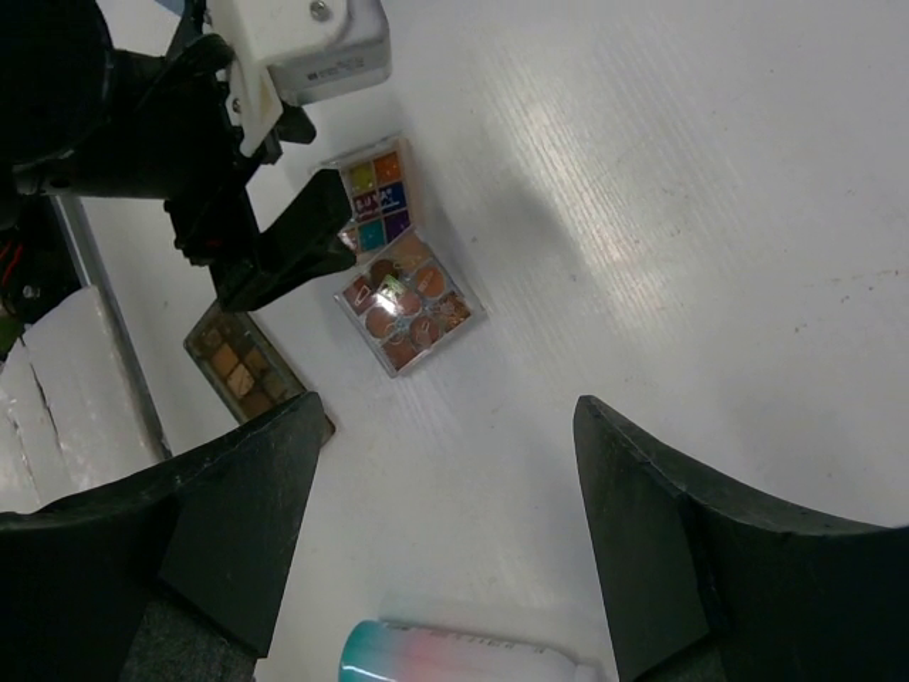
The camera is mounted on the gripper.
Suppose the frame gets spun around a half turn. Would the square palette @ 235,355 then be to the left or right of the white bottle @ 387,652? right
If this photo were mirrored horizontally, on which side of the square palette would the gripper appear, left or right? left
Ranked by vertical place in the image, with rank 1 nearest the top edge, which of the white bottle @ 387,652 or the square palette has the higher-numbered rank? the white bottle
